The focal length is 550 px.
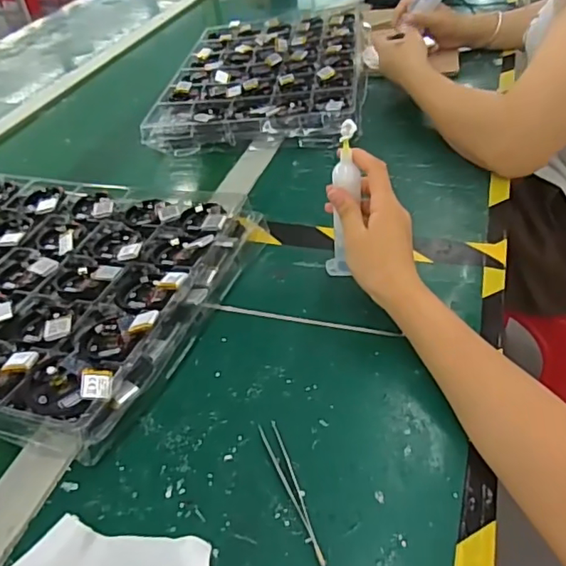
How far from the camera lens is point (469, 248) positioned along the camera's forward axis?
553mm

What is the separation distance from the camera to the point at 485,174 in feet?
2.149

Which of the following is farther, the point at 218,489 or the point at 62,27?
the point at 62,27

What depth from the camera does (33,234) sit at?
1.962 feet

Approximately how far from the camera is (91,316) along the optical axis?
1.600ft

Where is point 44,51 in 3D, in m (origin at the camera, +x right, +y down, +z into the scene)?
(-0.513, -0.498, 1.214)

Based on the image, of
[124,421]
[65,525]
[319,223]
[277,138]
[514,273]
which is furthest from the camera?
[514,273]

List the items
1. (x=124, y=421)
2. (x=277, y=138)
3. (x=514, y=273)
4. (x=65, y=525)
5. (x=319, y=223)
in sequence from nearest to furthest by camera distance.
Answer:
(x=65, y=525) < (x=124, y=421) < (x=319, y=223) < (x=277, y=138) < (x=514, y=273)

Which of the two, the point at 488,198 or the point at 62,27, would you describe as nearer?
the point at 488,198

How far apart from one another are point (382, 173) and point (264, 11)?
245.7cm

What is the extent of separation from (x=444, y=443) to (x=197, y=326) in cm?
23.7

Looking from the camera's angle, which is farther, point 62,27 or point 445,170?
point 62,27

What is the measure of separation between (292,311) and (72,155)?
1.601 ft

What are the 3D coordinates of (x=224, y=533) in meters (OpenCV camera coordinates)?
(-0.038, 0.165, 0.362)

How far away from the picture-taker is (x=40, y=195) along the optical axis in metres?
0.665

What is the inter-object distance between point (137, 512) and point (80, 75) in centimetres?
90.8

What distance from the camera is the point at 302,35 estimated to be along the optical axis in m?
0.965

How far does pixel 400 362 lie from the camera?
1.484ft

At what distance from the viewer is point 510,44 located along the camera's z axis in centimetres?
94.6

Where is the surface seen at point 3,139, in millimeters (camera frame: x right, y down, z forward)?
(-437, -224, 883)

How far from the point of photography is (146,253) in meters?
0.547

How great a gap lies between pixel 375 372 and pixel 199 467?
0.514 ft

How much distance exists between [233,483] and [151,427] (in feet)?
0.277
